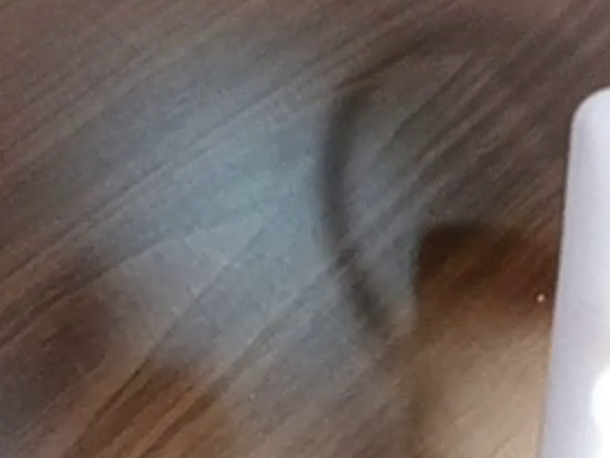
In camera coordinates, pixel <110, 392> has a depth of 0.212 m.
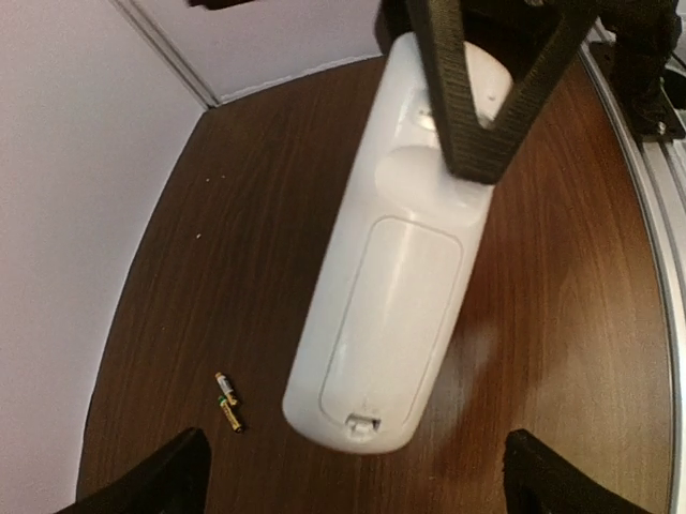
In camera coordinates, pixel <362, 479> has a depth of 0.264 m.
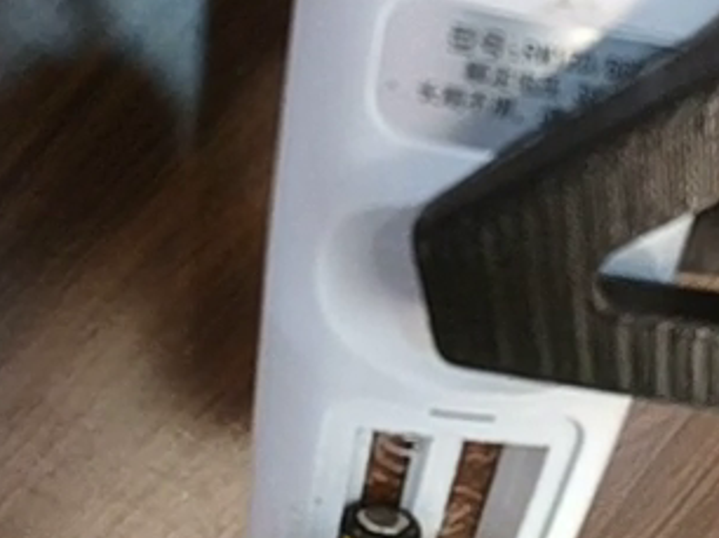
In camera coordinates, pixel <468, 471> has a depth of 0.095 m.
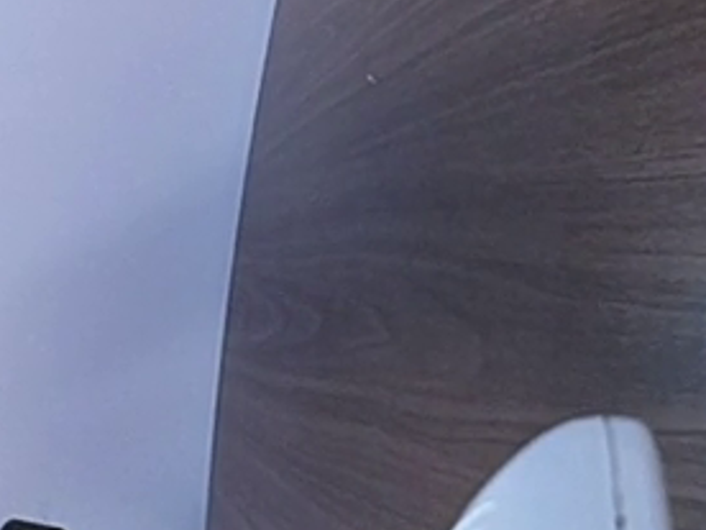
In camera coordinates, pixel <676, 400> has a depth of 0.217 m.
